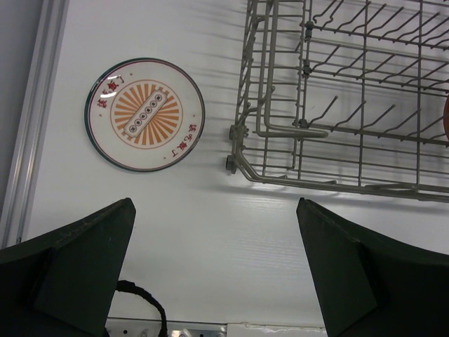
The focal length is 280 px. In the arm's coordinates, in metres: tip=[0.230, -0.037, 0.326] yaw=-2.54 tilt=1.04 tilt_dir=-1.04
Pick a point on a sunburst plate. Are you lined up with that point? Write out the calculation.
Sunburst plate: at (145, 115)
Spot straight below the gripper: (201, 211)
Error right in the image: about -0.097 m
Error up in the image: about 0.165 m
Image right, in the arm's axes = (cos(yaw), sin(yaw)) = (cos(-2.54), sin(-2.54)) = (-0.824, -0.566)
Image up, in the arm's axes = (-sin(yaw), cos(yaw)) = (0.566, -0.824)
Move = error right * image right + error up * image up = -0.097 * (-0.824, -0.566) + 0.165 * (0.566, -0.824) = (0.173, -0.081) m
Target = tip + move = (0.230, -0.037) + (0.173, -0.081) = (0.403, -0.118) m
Length of the move = sqrt(0.173^2 + (-0.081)^2) = 0.191 m
Lined up (within 0.02 m)? 0.191 >= 0.02, so no
